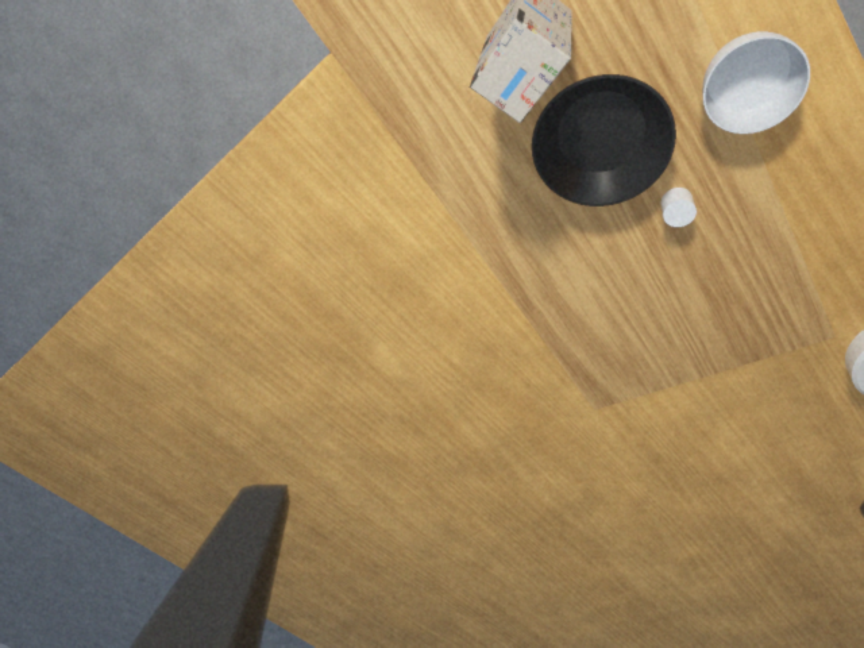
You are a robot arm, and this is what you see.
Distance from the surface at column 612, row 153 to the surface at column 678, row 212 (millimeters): 66 mm
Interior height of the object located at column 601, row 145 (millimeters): 19 mm
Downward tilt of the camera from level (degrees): 48 deg
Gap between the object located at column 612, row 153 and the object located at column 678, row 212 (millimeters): 25 mm
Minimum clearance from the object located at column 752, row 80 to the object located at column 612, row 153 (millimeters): 19 mm
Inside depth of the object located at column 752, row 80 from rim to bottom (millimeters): 23 mm
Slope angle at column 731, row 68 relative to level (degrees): 0 deg
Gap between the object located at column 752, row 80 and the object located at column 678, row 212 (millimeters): 57 mm
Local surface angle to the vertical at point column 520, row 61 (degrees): 90 deg
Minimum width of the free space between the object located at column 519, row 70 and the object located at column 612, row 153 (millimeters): 20 mm
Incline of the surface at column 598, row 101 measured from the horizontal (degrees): 0 deg
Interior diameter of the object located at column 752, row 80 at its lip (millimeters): 57 mm
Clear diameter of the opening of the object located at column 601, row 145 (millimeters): 91 mm
